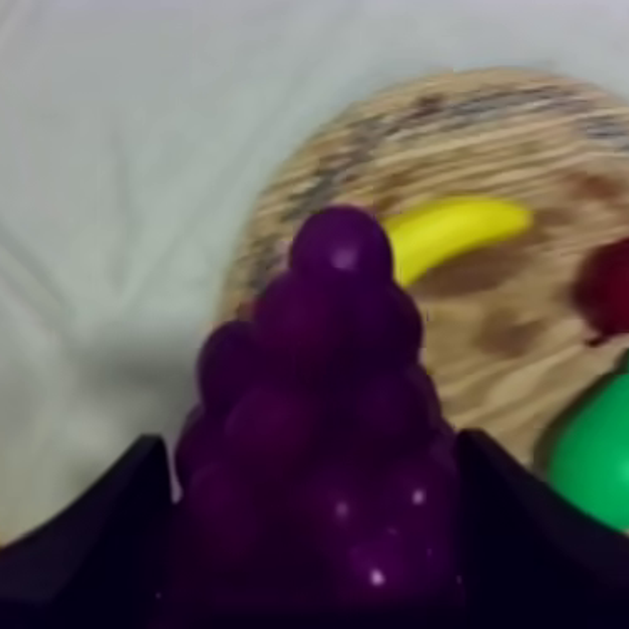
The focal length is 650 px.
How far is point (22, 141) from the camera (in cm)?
39.5
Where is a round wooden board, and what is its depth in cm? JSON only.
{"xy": [506, 131], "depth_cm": 33.6}
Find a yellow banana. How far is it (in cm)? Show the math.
Position in the image: (454, 223)
Opposite edges: (441, 199), (465, 249)
Size in pixels = √((465 - 441)² + (249 - 199)²) = 55 px
Physical size ≈ 2.8 cm
Depth = focal length × physical size / size in pixels = 650 × 2.8 / 55 = 33.1 cm
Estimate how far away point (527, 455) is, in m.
0.34
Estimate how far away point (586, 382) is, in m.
0.34
